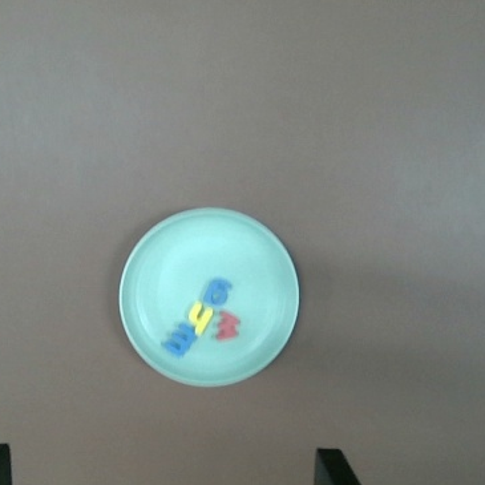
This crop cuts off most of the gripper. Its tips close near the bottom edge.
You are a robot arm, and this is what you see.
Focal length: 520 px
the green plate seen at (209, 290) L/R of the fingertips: Right
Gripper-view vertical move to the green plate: Up
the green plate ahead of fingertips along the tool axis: 42.8cm
